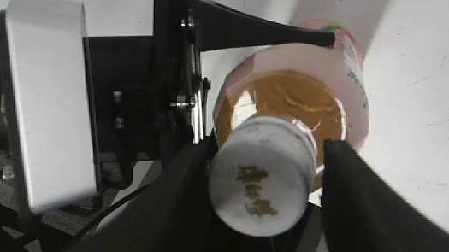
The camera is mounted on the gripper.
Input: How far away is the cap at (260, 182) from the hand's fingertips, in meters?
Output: 0.009 meters, roughly.
